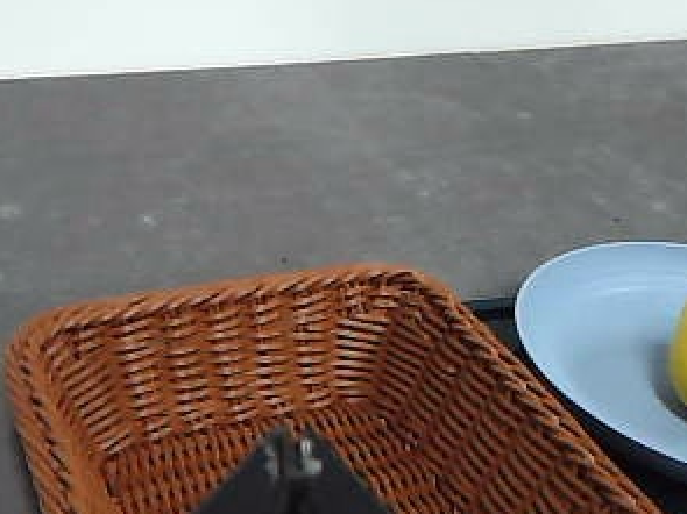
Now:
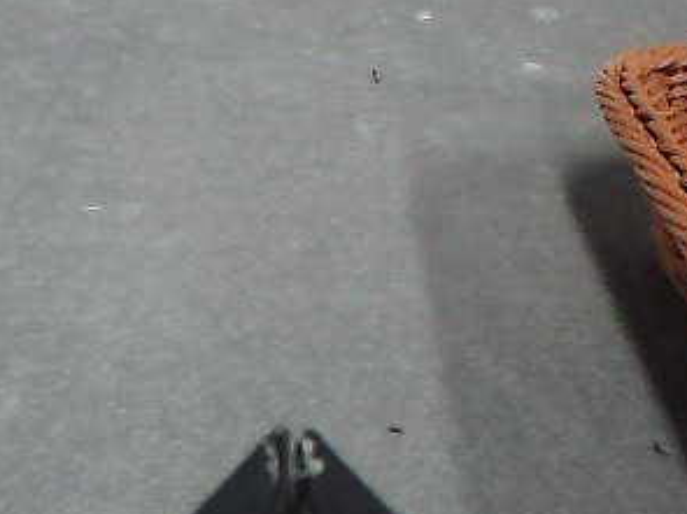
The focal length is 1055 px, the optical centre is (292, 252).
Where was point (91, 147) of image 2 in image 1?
out of view
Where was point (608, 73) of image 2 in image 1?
[14, 348]
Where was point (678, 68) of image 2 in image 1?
[81, 327]
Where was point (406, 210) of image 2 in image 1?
out of view
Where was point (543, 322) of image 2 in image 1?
out of view
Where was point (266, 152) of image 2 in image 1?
out of view
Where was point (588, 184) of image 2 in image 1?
hidden
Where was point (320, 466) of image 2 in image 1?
on the gripper
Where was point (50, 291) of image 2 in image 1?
out of view
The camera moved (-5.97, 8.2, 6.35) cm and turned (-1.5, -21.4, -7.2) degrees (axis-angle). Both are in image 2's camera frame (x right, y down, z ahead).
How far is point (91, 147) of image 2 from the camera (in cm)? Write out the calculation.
Match in image 1: out of view, so can't triangulate
Depth by eye ≈ 44.2 cm
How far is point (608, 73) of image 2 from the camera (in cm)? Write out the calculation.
Match in image 1: (14, 348)
Lens distortion: small
With the camera's turn undone = (14, 348) rotated by (1.5, 21.4, 7.2) degrees = (406, 308)
Shift in y = 308 - 73 = 235 px
Pixels from centre = 308 - 252 = 56 px
Depth = (focal length · move down - pixels from centre · move ahead) / shift = (1055 · 8.2 - 56 · 6.35) / 235 = (8651 - 355.6) / 235 = 8295.4 / 235 = 35.3 cm
